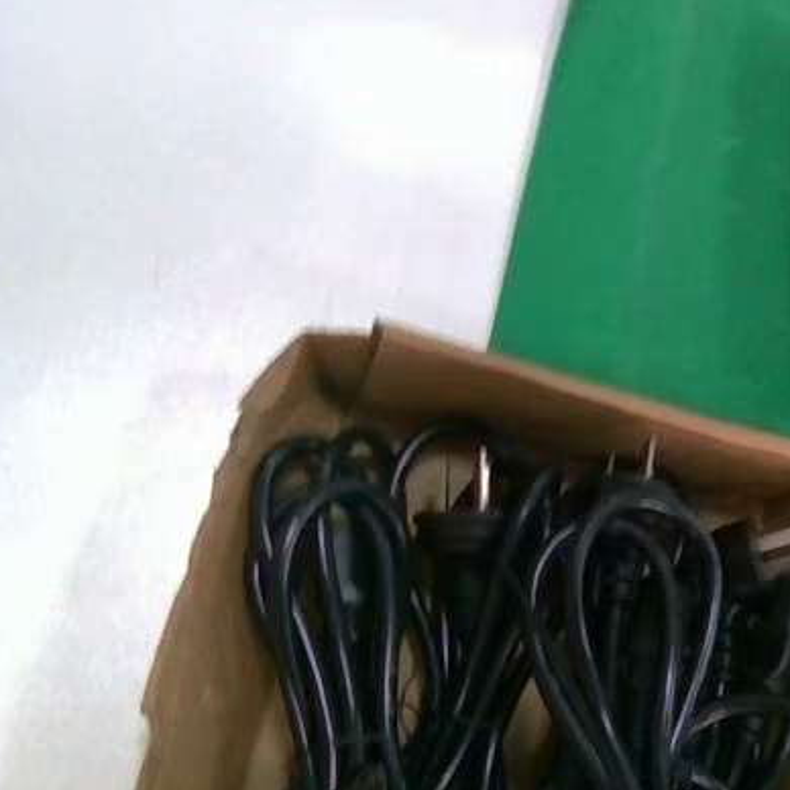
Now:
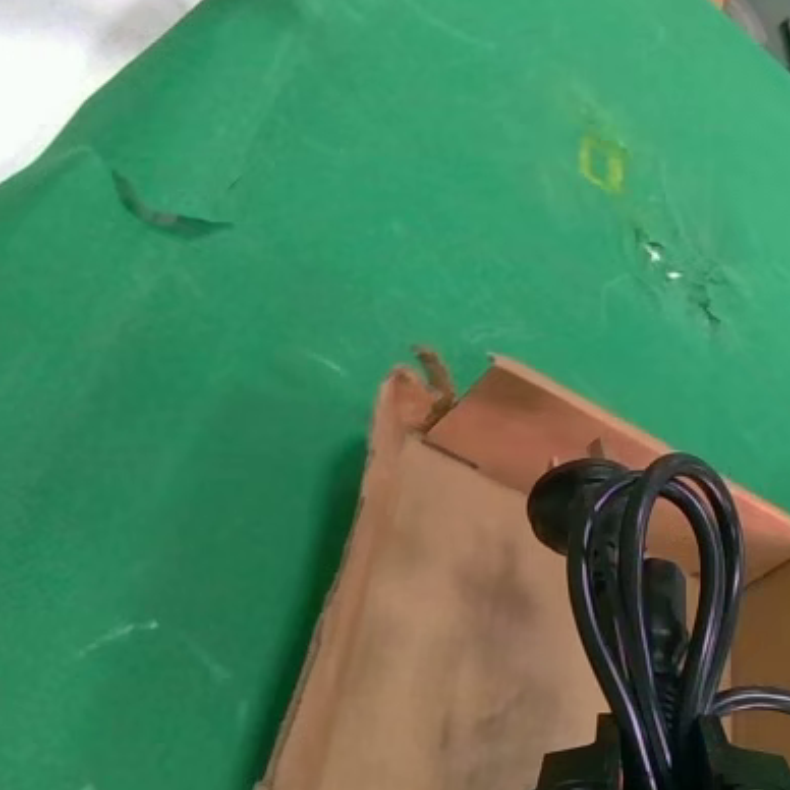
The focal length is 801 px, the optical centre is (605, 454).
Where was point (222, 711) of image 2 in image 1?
[780, 186]
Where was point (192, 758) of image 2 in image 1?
[773, 204]
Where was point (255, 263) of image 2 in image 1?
out of view
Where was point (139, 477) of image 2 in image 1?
[714, 69]
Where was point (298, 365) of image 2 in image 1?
[767, 14]
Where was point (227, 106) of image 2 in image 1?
out of view
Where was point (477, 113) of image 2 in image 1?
out of view
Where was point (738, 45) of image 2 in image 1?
out of view
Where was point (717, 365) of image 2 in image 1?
out of view
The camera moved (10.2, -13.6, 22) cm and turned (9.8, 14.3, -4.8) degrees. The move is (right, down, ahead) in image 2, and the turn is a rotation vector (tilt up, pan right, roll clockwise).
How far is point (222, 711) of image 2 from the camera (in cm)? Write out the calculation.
In image 1: (780, 186)
Lens distortion: small
Corrected for the turn = (780, 186) rotated by (-9.8, -14.3, 4.8) degrees = (589, 343)
Parallax in y = 343 - 711 = -368 px
Pixels from centre = 343 - 454 = -111 px
Depth = (focal length · move down - pixels from centre · move ahead) / parallax = (801 · (-13.6) - (-111) · 22) / (-368) = (-10893.6 - (-2442)) / (-368) = -8451.6 / (-368) = 23.0 cm
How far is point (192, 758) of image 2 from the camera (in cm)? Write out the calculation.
In image 1: (773, 204)
Lens distortion: small
Corrected for the turn = (773, 204) rotated by (-9.8, -14.3, 4.8) degrees = (582, 358)
Parallax in y = 358 - 758 = -400 px
Pixels from centre = 358 - 454 = -96 px
Depth = (focal length · move down - pixels from centre · move ahead) / parallax = (801 · (-13.6) - (-96) · 22) / (-400) = (-10893.6 - (-2112)) / (-400) = -8781.6 / (-400) = 22.0 cm
